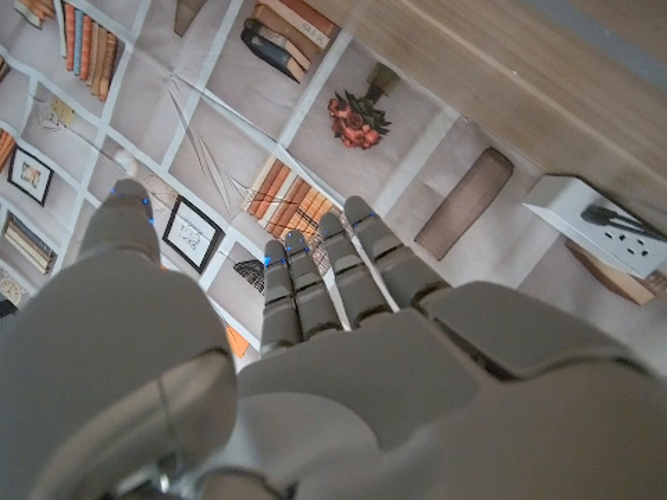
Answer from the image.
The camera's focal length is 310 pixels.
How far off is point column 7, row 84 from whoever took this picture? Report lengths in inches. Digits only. 22.1
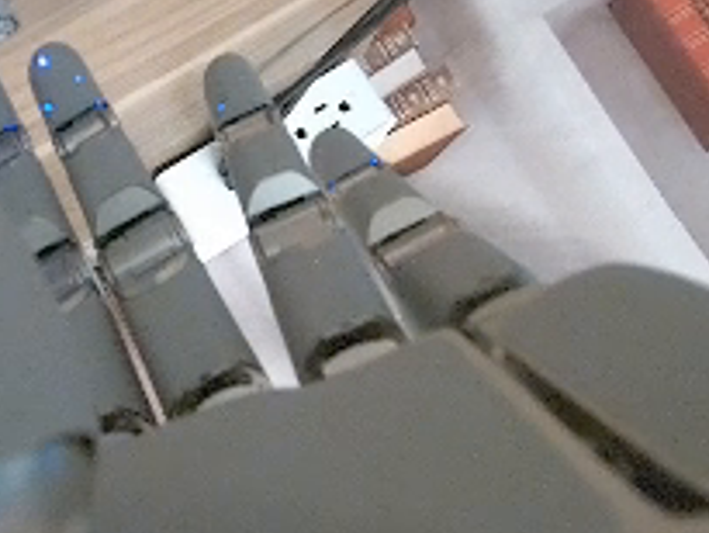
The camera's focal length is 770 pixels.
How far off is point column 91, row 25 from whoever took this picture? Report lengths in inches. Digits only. 9.5
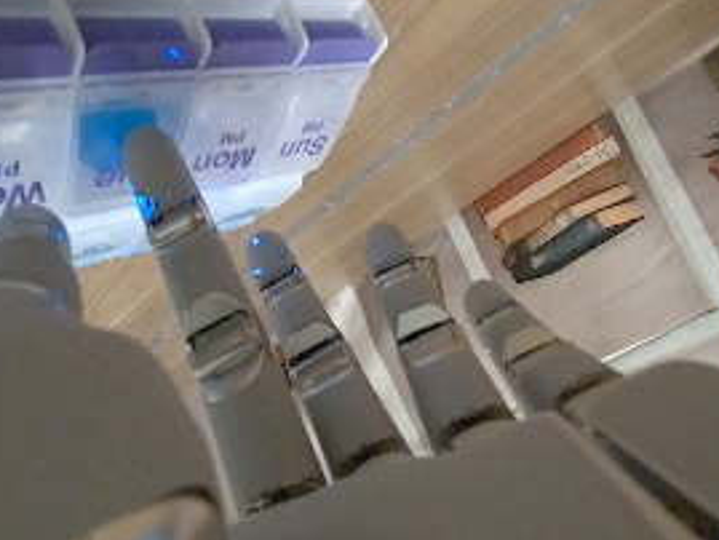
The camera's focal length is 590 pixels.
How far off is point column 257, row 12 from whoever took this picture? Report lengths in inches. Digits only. 6.5
